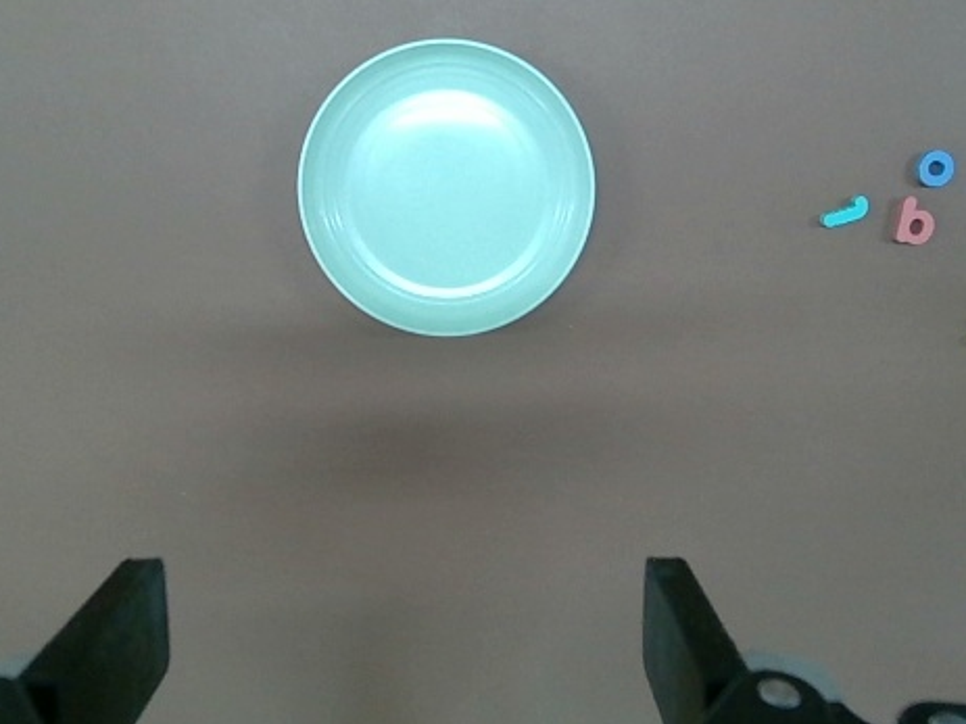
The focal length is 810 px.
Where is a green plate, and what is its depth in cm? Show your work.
Position in the image: (445, 161)
Edges: (299, 187), (593, 187)
Apparent size = 593 − 299 = 294 px
Actual size ≈ 19.6 cm
Depth = focal length × actual size / apparent size = 810 × 19.6 / 294 = 54.0 cm
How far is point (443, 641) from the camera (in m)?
0.619
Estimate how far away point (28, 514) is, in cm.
59.8
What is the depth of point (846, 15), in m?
0.547
